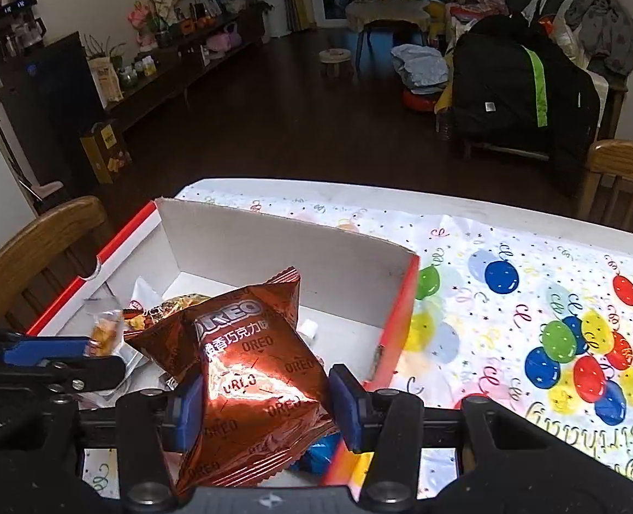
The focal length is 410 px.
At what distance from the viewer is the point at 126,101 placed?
2249 millimetres

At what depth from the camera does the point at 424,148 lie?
2010 mm

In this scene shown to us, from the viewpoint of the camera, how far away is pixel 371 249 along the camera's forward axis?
33.0 cm

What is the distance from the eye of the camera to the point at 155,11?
8.492ft

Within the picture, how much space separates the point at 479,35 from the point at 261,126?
1.376m

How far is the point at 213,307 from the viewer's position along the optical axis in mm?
137

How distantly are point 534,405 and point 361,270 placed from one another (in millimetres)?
201

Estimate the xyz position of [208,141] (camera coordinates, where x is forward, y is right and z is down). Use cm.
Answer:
(230.3, -62.5, -69.5)

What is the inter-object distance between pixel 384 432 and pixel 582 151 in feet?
6.112

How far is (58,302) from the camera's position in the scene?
306mm

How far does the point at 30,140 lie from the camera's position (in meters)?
1.774

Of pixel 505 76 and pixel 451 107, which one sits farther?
pixel 451 107

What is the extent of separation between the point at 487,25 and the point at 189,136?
6.083 feet

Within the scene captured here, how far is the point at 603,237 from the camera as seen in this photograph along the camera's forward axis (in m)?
0.457

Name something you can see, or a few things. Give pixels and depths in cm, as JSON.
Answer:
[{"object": "crinkled copper-brown Oreo packet", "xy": [255, 380], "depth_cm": 11.8}]

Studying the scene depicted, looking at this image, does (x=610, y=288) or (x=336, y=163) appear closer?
(x=610, y=288)

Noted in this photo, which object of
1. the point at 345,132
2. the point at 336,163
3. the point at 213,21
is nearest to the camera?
the point at 336,163

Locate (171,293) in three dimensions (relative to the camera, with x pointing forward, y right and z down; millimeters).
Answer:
(443, -164, 41)
